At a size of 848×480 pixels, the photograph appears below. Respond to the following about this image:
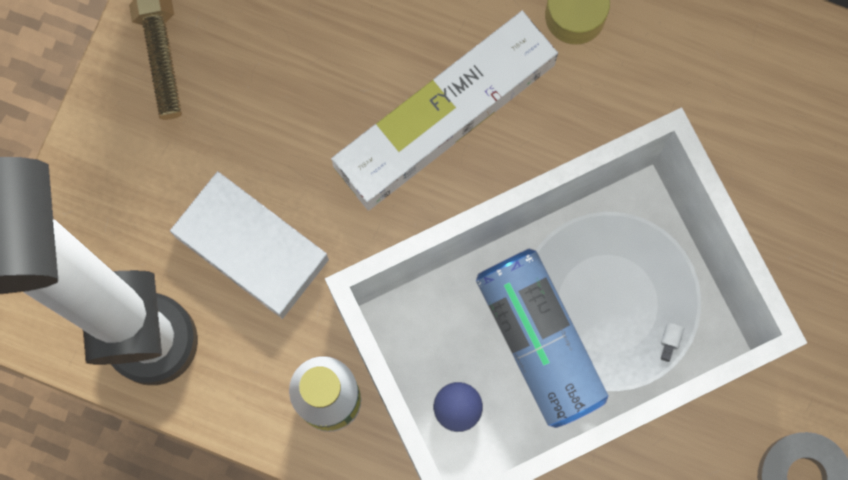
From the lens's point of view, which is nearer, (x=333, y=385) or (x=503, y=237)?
(x=333, y=385)

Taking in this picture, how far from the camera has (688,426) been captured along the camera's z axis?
4.295ft

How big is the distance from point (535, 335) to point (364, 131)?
240 millimetres

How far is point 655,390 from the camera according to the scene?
51.62 inches

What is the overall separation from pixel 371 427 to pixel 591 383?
18.8cm

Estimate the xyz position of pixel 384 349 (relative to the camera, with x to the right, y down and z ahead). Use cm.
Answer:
(-3.2, 8.9, 131.7)

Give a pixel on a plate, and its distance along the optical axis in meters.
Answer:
[623,293], 1.321 meters

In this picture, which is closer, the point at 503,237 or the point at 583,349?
the point at 583,349

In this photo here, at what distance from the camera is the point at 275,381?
131.5cm

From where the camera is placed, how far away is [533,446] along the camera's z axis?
130.3 cm

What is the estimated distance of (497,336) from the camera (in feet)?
4.327

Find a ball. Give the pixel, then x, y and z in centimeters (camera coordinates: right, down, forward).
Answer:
(458, 407), at (2.7, 13.1, 126.9)

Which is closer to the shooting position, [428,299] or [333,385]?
[333,385]

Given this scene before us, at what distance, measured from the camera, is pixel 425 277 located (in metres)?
1.327

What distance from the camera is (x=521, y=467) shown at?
3.886ft

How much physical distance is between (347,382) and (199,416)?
0.161m

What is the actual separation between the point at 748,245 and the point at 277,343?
0.386 meters

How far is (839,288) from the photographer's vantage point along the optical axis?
4.359 feet

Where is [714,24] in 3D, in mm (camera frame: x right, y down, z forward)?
(245, -182, 1368)
